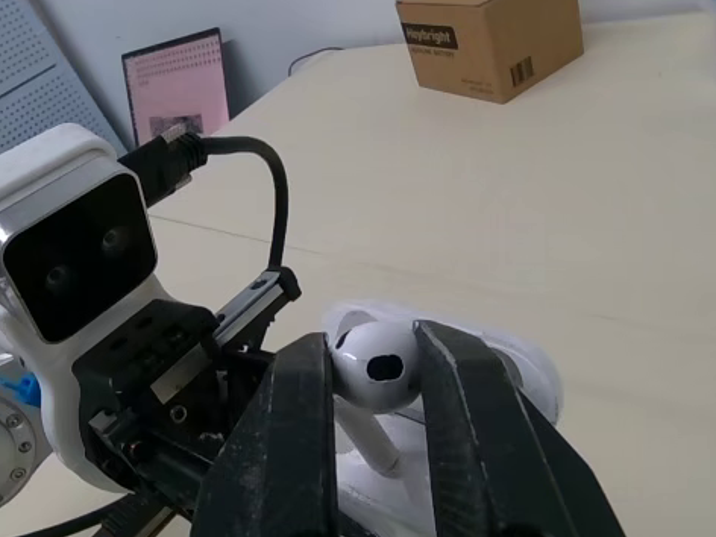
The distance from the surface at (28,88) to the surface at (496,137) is 43.6 inches.
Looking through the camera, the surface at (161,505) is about 7.4 inches away.
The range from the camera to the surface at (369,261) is 17.0 inches.
